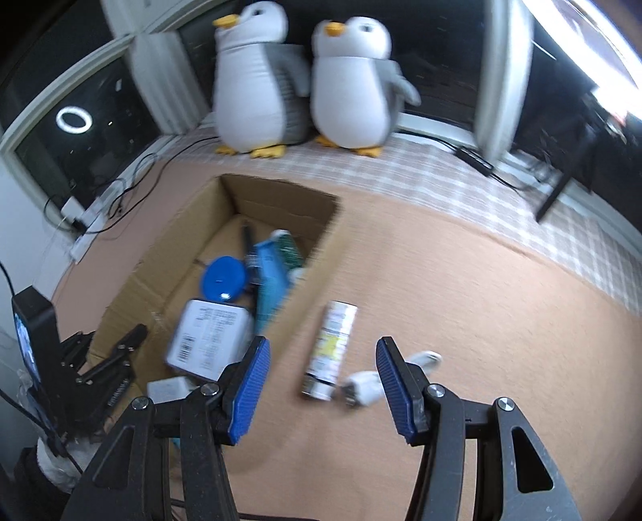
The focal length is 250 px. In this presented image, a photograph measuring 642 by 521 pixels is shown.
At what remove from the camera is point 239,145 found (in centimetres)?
35.9

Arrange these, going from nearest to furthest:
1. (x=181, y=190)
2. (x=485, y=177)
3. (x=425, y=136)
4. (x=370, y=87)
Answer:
(x=370, y=87), (x=485, y=177), (x=425, y=136), (x=181, y=190)

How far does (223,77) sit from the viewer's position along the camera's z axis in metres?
0.271

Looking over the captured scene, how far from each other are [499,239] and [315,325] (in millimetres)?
221

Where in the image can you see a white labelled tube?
(330,349)

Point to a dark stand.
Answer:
[567,173]

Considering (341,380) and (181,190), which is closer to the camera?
(341,380)

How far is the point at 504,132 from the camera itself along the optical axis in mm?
232

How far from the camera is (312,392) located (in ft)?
0.579

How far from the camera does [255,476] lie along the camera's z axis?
0.501ft

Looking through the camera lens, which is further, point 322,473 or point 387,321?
point 387,321

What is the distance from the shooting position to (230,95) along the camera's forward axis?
0.289 m

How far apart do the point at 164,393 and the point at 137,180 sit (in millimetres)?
546

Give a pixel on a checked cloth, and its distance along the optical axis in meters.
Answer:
[441,172], 0.288 meters

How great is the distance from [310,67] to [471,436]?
421 mm

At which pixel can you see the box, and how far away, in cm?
[281, 196], 23.2 cm

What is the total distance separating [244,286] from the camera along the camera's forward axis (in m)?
0.229

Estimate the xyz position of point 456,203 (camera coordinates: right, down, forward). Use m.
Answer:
(0.161, -0.091, 0.259)

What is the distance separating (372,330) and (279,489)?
0.160 meters

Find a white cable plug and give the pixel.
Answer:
[366,387]

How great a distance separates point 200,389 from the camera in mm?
74

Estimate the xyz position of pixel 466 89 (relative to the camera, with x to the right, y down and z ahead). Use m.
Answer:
(0.220, -0.290, 0.245)
